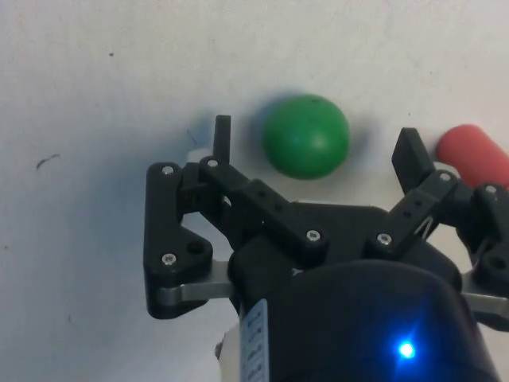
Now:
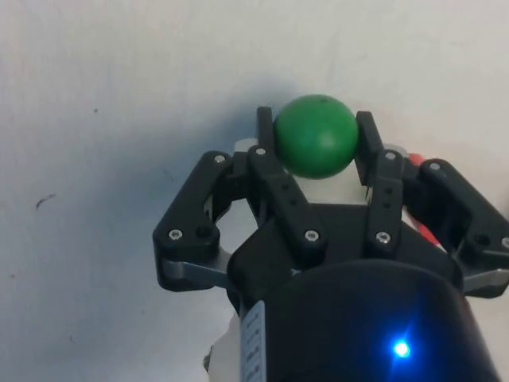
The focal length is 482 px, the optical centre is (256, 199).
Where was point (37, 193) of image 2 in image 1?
[38, 152]
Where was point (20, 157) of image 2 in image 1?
[19, 107]
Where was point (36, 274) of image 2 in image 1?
[34, 246]
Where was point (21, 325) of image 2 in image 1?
[14, 302]
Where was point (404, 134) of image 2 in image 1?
[465, 101]
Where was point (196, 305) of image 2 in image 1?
hidden
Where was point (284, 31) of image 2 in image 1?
out of view
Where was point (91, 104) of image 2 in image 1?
[106, 46]
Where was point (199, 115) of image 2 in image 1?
[233, 66]
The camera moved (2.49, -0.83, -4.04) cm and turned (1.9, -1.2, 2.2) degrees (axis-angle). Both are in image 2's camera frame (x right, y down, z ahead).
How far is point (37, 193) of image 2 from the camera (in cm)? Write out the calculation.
In image 1: (38, 152)
Lens distortion: small
Corrected for the turn = (38, 152) rotated by (-1.9, 1.2, -2.2) degrees = (49, 177)
Parallax in y = 177 - 193 = -16 px
Pixels from centre = 177 - 199 = -22 px
Depth = (focal length × move down - pixels from centre × move ahead) / parallax = (482 × (-0.83) - (-22) × (-4.04)) / (-16) = (-400.06 - 88.88) / (-16) = -488.94 / (-16) = 30.6 cm
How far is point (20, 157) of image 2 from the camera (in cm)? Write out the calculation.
In image 1: (19, 107)
Lens distortion: small
Corrected for the turn = (19, 107) rotated by (-1.9, 1.2, -2.2) degrees = (30, 133)
Parallax in y = 133 - 157 = -24 px
Pixels from centre = 133 - 199 = -66 px
Depth = (focal length × move down - pixels from centre × move ahead) / parallax = (482 × (-0.83) - (-66) × (-4.04)) / (-24) = (-400.06 - 266.64) / (-24) = -666.7 / (-24) = 27.8 cm
